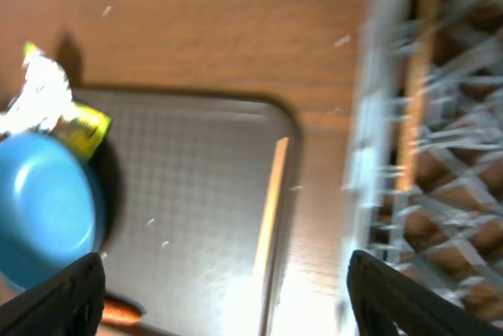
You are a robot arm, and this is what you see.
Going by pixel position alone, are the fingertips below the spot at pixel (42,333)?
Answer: No.
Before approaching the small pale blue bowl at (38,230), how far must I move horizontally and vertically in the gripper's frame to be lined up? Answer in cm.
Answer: Left by 26.0cm; down by 19.0cm.
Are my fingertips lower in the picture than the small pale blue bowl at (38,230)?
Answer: Yes.
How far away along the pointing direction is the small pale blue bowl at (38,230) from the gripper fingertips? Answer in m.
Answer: Approximately 0.279m.
